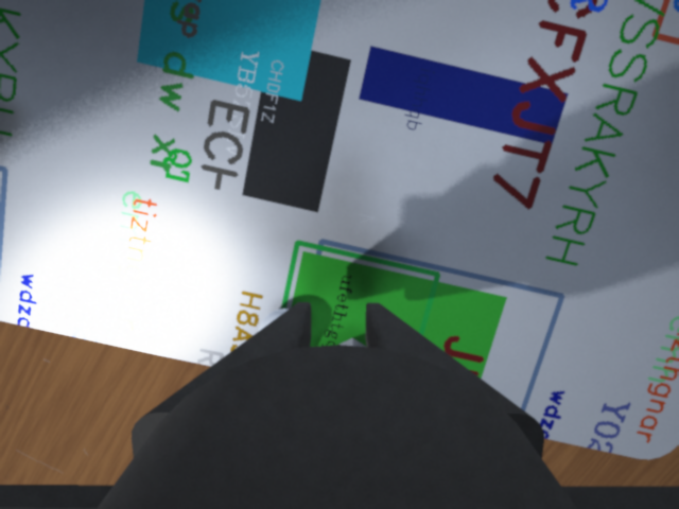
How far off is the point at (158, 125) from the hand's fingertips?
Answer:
approximately 120 mm
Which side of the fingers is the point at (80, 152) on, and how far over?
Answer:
119 mm left
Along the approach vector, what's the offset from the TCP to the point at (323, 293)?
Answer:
approximately 28 mm
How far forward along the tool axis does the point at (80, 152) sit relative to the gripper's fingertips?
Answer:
approximately 31 mm
